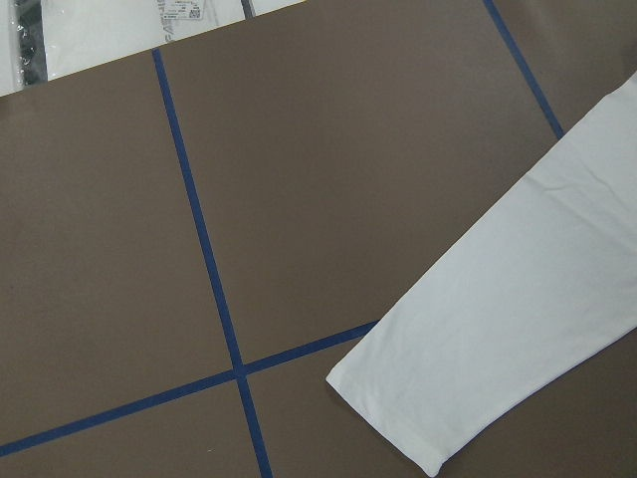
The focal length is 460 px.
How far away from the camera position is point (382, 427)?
16.97 inches

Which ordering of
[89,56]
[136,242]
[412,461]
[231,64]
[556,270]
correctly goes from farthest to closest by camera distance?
[89,56]
[231,64]
[136,242]
[556,270]
[412,461]

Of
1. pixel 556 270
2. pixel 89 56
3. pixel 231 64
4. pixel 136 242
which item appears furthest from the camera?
pixel 89 56

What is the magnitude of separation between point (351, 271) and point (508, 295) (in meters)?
0.156

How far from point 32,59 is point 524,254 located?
28.92 inches

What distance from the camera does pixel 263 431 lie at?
0.436 metres

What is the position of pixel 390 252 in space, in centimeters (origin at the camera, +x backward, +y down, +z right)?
(-47.8, 1.1, 7.4)

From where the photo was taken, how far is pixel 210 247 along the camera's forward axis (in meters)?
0.490

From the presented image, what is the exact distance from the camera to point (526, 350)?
1.453 feet

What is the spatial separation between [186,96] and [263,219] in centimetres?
18.2

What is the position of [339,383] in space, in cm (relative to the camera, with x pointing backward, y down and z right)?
(-44.3, 13.6, 2.0)

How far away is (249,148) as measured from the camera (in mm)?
520

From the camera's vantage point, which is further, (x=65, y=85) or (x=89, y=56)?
(x=89, y=56)

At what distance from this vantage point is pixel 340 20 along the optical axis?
562 millimetres

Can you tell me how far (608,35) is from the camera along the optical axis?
53.4 cm

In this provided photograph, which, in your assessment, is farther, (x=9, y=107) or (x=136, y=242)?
(x=9, y=107)

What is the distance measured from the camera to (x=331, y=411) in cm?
43.8

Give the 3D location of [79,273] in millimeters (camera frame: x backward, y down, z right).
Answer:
(-491, 34, -254)

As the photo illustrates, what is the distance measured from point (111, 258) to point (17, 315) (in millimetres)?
112

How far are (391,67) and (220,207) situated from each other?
0.256 meters

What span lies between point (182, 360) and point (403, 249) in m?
0.249

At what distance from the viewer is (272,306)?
46.9cm

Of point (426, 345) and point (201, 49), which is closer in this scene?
point (426, 345)
